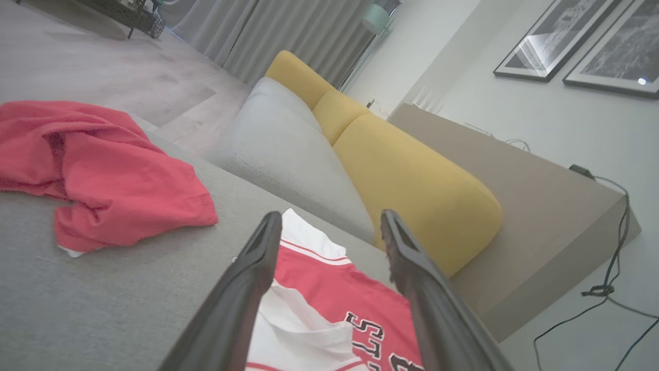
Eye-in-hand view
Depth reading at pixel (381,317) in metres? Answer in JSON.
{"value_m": 0.37}

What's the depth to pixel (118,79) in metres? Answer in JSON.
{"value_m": 1.22}

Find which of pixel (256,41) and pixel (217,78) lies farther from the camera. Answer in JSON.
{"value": "pixel (256,41)"}

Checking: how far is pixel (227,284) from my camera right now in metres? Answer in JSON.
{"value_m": 0.07}

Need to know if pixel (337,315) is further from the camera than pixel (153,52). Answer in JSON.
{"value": false}

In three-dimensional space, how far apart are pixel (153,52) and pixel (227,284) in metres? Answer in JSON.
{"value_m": 2.43}

